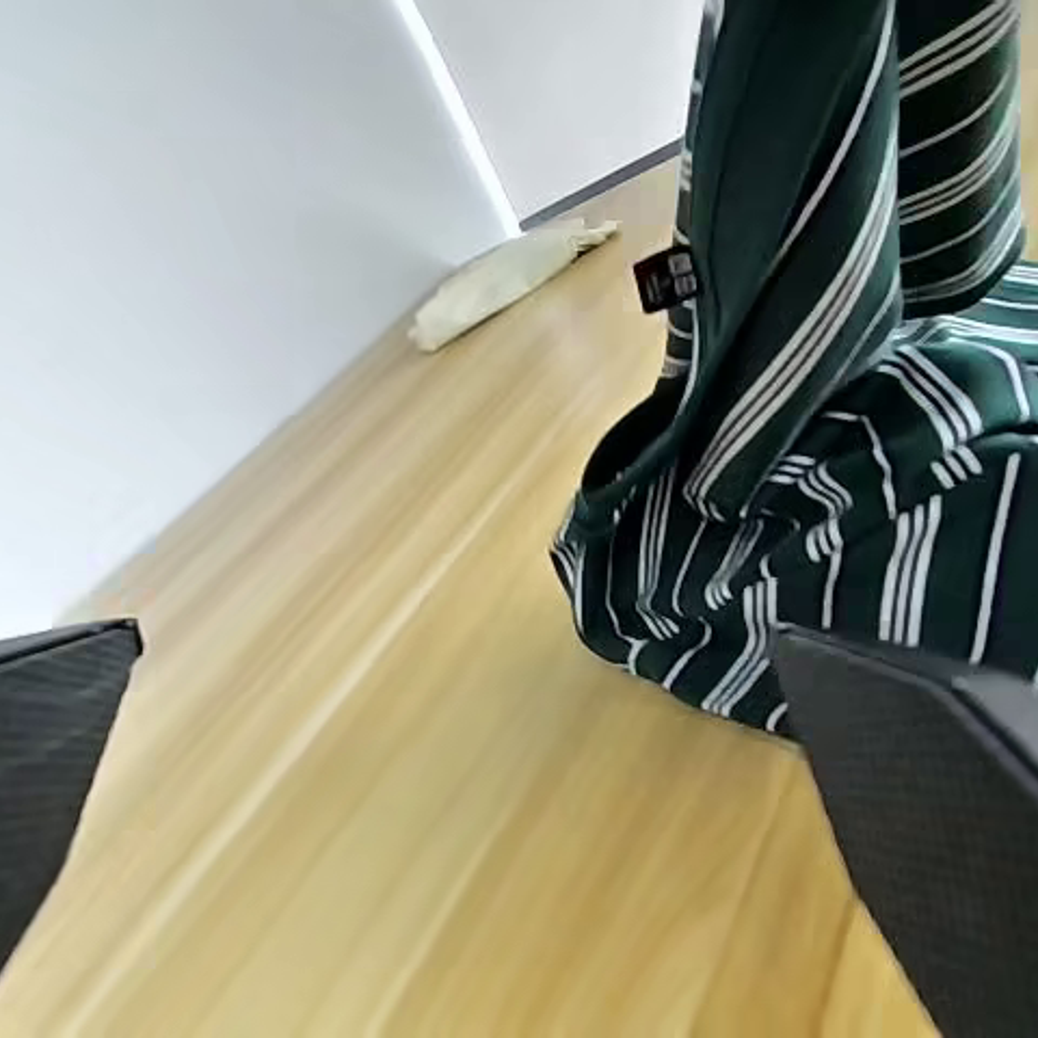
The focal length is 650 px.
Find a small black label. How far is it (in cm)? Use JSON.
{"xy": [675, 271], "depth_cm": 15.3}
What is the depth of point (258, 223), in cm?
72.4
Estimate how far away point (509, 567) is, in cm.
33.0
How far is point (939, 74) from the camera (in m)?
0.147
